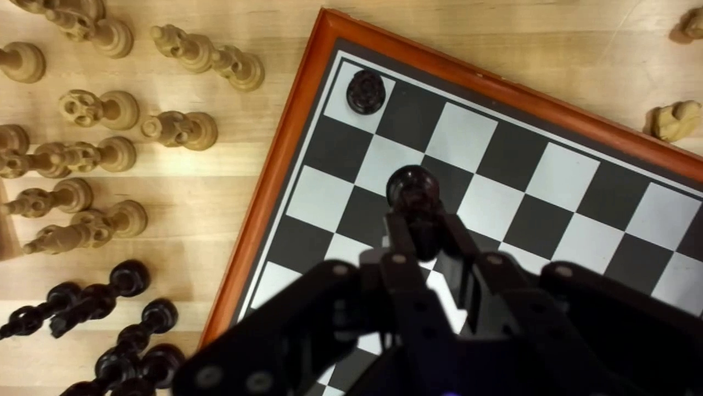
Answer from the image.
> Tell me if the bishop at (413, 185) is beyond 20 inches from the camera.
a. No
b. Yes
a.
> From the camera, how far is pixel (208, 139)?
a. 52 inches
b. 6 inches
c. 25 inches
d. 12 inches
d.
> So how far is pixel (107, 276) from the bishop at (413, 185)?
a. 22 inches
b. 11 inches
b.
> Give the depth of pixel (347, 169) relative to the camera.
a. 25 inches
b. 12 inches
b.
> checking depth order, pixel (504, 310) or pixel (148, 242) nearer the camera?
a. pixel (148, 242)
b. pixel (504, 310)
b.
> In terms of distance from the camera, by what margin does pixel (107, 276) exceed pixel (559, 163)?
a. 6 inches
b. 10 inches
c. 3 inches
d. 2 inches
d.
